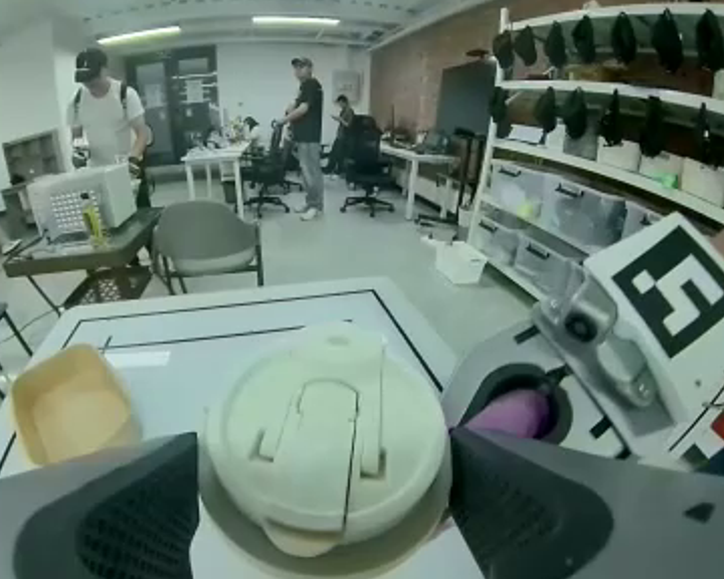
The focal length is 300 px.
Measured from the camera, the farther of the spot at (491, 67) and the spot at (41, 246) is the spot at (491, 67).
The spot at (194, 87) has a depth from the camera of 473cm.
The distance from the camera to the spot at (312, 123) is 312cm.
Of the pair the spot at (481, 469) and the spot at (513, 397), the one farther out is the spot at (513, 397).
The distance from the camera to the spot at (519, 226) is 212cm.
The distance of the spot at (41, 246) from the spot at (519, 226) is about 290cm.
